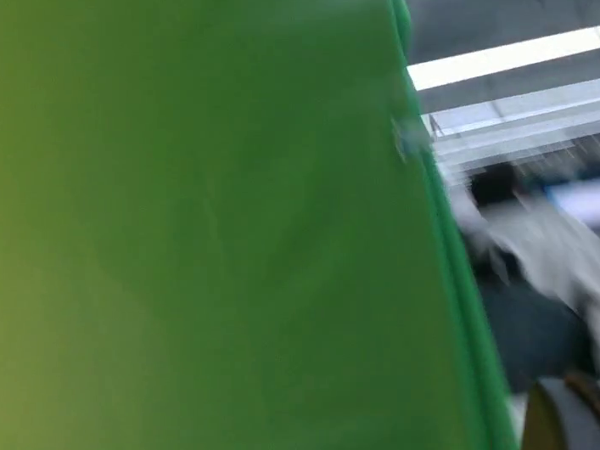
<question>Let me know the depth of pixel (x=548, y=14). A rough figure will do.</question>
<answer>around 402 cm</answer>
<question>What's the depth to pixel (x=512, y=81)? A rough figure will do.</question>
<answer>around 414 cm</answer>
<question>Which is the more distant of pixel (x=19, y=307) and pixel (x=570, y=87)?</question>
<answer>pixel (x=570, y=87)</answer>
